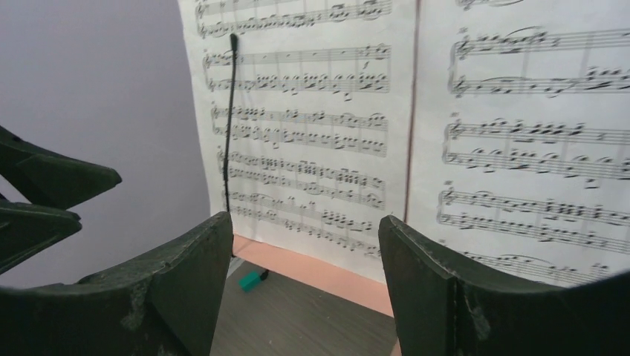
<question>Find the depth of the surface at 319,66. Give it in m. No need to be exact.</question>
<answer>Around 0.23 meters.</answer>
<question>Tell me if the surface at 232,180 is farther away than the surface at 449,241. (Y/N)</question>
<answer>Y.</answer>
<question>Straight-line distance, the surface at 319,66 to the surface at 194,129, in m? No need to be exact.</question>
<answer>Around 0.56 meters.</answer>
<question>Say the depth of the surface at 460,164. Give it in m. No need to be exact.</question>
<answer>Around 0.20 meters.</answer>
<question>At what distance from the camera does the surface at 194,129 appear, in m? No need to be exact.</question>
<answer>Around 0.72 meters.</answer>
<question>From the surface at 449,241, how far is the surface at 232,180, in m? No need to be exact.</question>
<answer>Around 0.20 meters.</answer>
